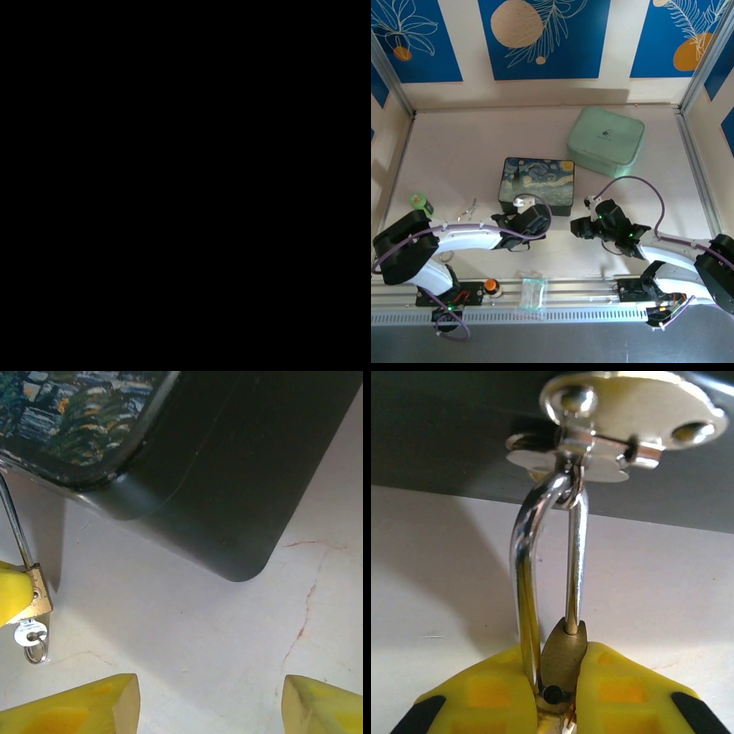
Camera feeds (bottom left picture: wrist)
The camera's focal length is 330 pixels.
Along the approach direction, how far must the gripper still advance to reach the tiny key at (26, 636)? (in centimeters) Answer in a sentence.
The remaining forward travel before the fingers are even with the tiny key at (26, 636) is 7.3 centimeters.
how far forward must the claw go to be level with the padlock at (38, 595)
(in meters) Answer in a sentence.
The approach depth from the fingertips to the padlock at (38, 595) is about 0.077 meters.
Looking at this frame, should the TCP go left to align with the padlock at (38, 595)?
yes
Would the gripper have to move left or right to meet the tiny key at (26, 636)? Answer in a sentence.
To reach the tiny key at (26, 636), the hand has to go left.
